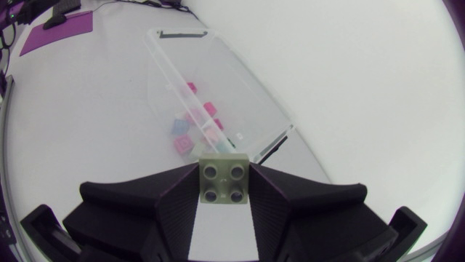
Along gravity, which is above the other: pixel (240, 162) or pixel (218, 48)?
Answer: Pixel (240, 162).
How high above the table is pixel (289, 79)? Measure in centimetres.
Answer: Approx. 10.9 cm.
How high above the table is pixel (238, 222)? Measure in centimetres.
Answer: Approx. 0.0 cm.
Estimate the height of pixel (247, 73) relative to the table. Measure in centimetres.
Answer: Approx. 15.7 cm.
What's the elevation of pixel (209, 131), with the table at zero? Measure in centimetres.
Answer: Approx. 17.2 cm.
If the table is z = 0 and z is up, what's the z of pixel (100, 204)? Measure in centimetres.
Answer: Approx. 26.0 cm.
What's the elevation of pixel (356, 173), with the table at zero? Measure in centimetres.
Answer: Approx. 11.5 cm.
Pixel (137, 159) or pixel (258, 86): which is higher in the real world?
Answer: Pixel (258, 86).
